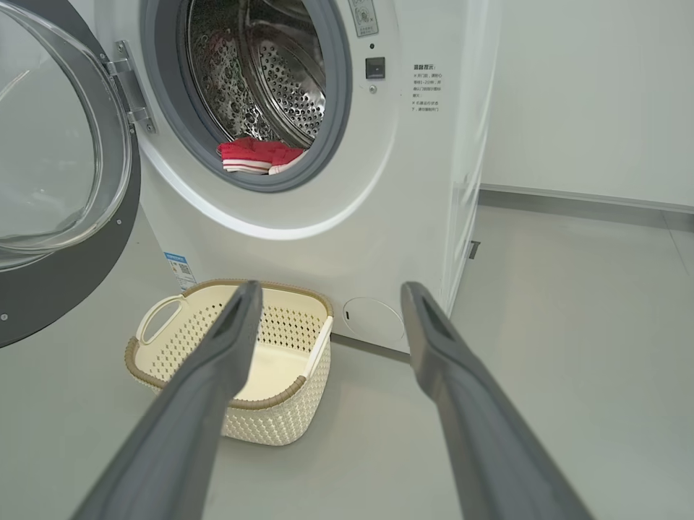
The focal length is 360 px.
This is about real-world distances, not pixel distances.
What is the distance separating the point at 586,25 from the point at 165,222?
3.058 ft

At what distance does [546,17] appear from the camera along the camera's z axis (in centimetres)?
79.7

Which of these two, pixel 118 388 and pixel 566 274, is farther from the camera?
pixel 566 274

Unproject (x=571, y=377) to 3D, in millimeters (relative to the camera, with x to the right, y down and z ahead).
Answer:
(370, 194, 605)

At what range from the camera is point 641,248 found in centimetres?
90.4

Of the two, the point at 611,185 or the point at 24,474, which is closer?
the point at 24,474

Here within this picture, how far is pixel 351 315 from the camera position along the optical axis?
0.620 metres

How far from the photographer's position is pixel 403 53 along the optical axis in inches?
14.91

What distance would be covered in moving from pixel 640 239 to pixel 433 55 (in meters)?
0.866

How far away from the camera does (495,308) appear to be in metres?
0.757

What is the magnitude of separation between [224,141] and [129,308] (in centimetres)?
50.5

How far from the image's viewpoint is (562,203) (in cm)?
111.2

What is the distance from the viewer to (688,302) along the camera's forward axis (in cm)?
74.1

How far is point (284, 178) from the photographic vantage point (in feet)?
1.746

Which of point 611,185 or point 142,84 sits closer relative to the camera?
point 142,84

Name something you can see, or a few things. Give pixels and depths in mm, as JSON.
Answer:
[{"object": "clothes", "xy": [255, 154], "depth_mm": 572}, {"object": "steel drum", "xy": [282, 80], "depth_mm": 722}, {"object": "basket", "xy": [275, 427], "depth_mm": 477}]

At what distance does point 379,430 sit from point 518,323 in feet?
1.179

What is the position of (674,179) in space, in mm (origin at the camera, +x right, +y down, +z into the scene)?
(751, -184, 876)
